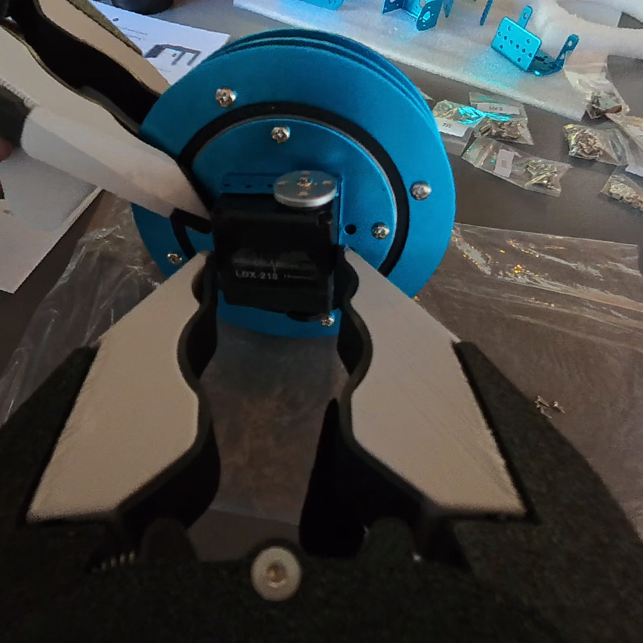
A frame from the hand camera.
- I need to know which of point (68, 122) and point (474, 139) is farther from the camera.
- Point (474, 139)
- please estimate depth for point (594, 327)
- 23.6 centimetres
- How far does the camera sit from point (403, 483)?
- 6.8 centimetres
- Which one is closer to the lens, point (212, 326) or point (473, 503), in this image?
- Point (473, 503)
